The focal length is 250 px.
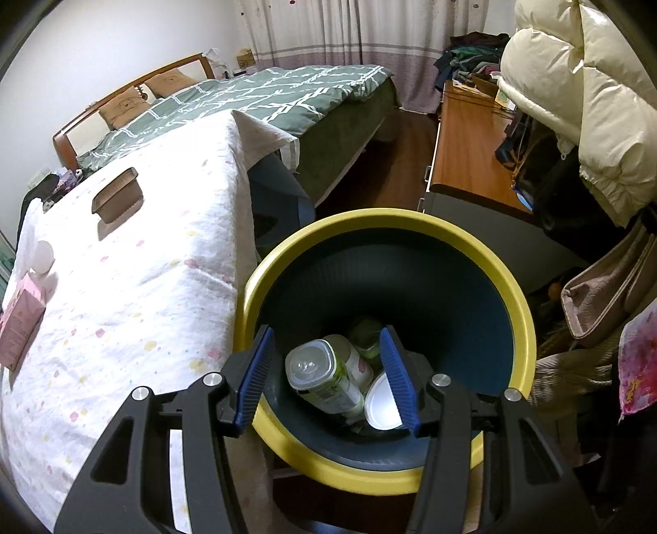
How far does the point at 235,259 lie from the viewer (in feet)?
0.590

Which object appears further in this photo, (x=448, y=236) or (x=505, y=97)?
(x=505, y=97)

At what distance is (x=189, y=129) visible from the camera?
29.1 centimetres

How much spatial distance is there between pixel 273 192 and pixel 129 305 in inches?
14.25

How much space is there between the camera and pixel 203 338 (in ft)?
0.403

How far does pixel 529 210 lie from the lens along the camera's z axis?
0.393 m

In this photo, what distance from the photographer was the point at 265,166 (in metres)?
0.396

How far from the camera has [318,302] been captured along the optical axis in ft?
0.871

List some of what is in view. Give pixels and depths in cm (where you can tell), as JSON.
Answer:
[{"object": "white lid", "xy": [382, 411], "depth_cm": 28.6}, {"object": "clear bottle", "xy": [325, 377]}, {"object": "pink carton", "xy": [20, 324]}, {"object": "yellow-rimmed dark bin", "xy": [472, 246], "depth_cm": 19.8}, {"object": "wooden desk", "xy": [472, 156], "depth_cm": 53.6}]

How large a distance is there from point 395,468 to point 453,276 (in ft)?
0.589

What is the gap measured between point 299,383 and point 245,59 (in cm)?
370.9

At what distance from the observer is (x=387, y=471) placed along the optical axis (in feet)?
0.362

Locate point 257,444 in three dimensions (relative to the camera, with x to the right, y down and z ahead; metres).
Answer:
(-0.043, 0.109, 0.125)

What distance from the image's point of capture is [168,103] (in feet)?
4.951

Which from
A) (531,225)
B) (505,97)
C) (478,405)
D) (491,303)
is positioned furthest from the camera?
(505,97)

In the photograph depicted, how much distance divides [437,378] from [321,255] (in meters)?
0.177

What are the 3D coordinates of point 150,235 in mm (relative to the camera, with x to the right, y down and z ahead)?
(-147, -28, 173)

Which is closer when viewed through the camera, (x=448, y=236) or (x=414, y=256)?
(x=448, y=236)
